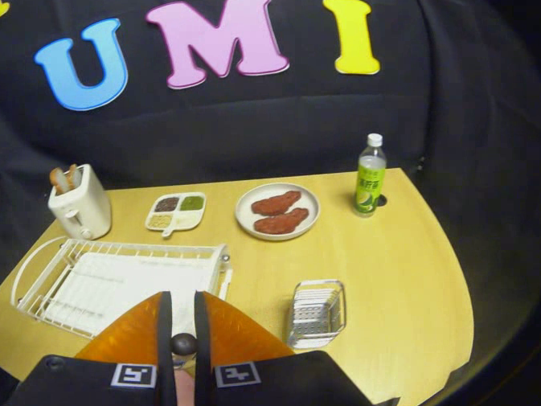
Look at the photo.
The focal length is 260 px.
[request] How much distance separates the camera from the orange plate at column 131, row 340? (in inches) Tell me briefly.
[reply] About 3.1 inches from the camera.
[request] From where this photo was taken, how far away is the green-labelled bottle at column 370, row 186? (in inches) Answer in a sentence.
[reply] The green-labelled bottle at column 370, row 186 sits about 21.9 inches away.
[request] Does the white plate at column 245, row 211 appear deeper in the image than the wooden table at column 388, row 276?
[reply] Yes.
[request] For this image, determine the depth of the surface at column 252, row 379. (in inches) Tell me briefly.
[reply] Looks like 2.6 inches.
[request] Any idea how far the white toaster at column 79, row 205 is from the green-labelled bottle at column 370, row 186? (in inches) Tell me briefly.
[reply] Roughly 26.7 inches in a straight line.
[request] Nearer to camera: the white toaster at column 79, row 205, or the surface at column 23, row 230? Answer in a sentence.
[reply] The white toaster at column 79, row 205 is closer to the camera.
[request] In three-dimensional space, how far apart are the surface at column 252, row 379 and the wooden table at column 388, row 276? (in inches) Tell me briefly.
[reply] Around 18.8 inches.
